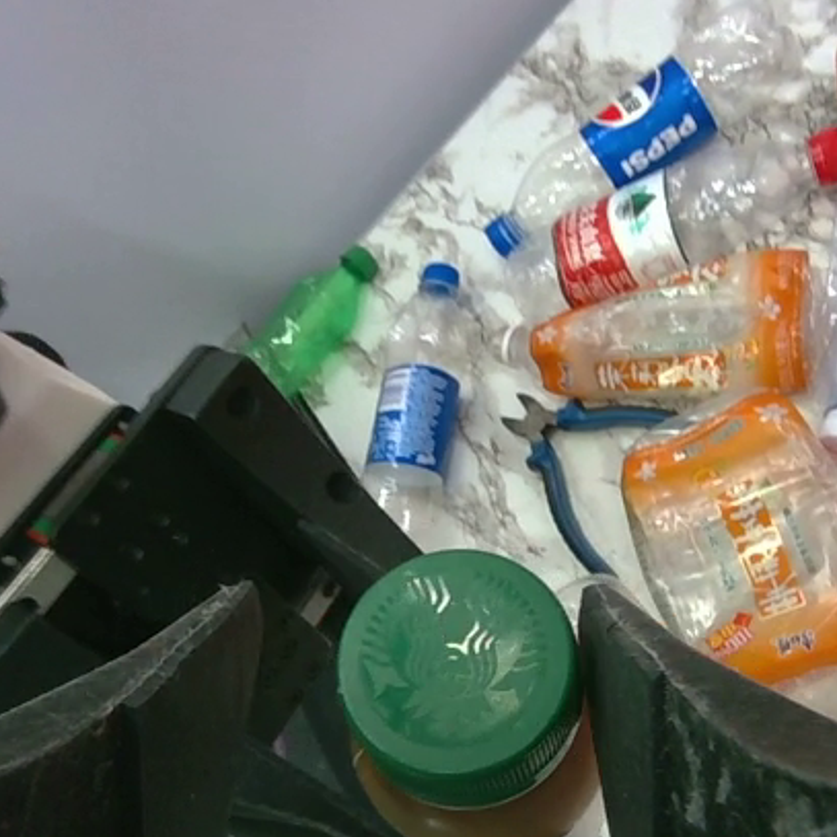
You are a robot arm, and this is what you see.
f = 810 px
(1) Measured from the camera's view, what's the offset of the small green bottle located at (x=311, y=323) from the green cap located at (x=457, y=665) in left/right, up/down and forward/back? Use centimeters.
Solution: Left: 12.1 centimeters, up: 17.6 centimeters and forward: 57.8 centimeters.
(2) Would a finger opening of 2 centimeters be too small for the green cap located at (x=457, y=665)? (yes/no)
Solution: Yes.
